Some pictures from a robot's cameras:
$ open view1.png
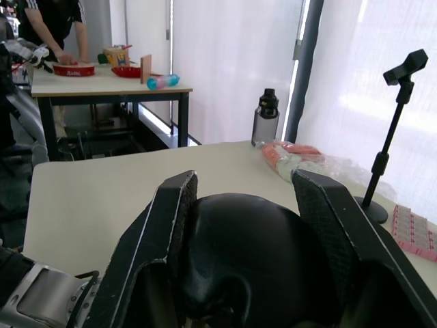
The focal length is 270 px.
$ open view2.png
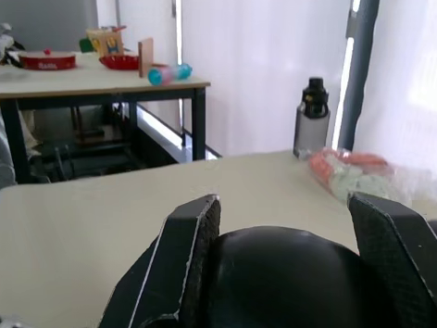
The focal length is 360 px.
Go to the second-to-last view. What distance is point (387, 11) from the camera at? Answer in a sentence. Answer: It's 79.2 centimetres away.
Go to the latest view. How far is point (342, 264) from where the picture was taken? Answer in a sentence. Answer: Point (342, 264) sits about 7.4 centimetres away.
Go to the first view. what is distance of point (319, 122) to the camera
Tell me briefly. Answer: About 105.9 centimetres from the camera.
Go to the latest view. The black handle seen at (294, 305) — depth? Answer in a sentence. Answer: The depth is 6.3 centimetres.
